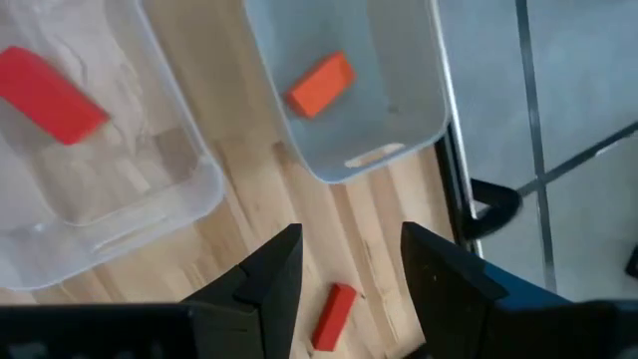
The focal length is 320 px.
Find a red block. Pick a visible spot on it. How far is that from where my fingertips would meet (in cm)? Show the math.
Where the fingertips would meet: pixel (356, 235), depth ≈ 10.9 cm
Red block: pixel (329, 329), depth ≈ 35.8 cm
Forward = object depth − fingertip depth = 35.8 − 10.9 = 24.9 cm
Right of the fingertips ≈ -0.6 cm
Down from the fingertips ≈ 14.8 cm
Straight-line distance = √(forward² + right² + down²) = √(24.9² + (-0.6)² + 14.8²) = 29.0 cm
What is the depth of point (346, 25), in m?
0.315
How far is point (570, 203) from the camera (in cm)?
198.2
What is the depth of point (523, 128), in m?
1.691
